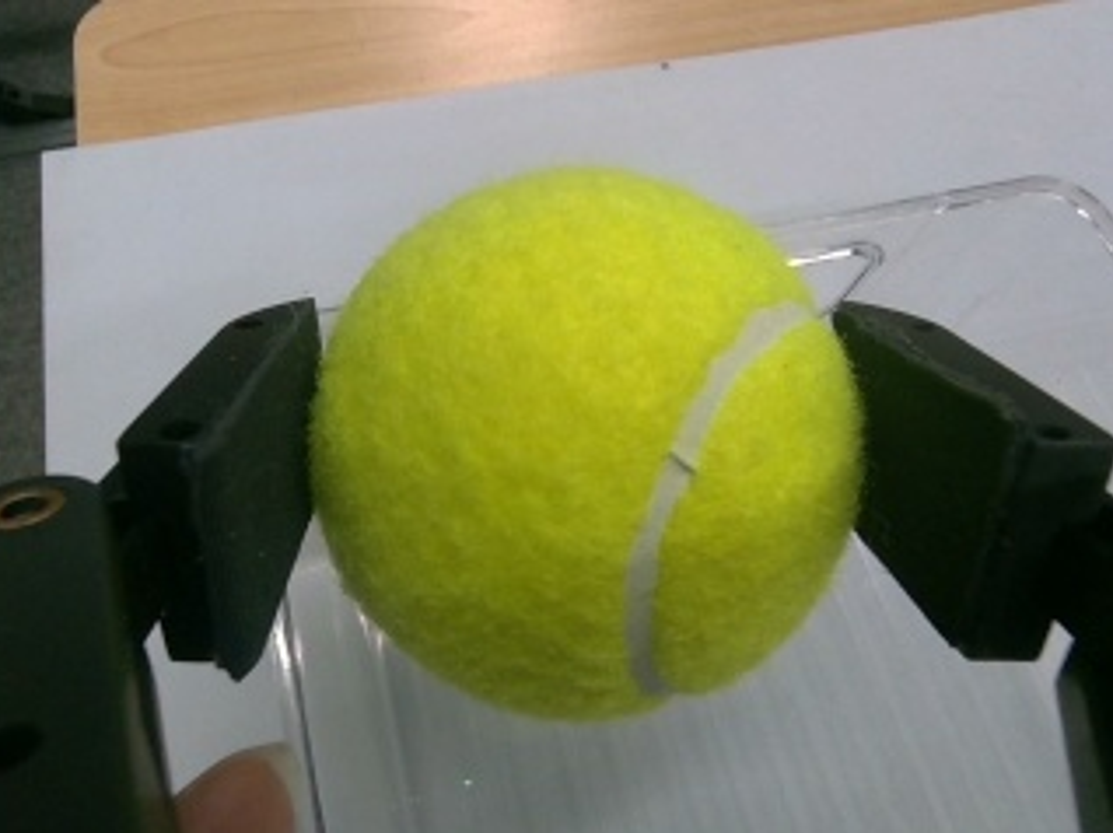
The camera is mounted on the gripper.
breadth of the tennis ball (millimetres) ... 67
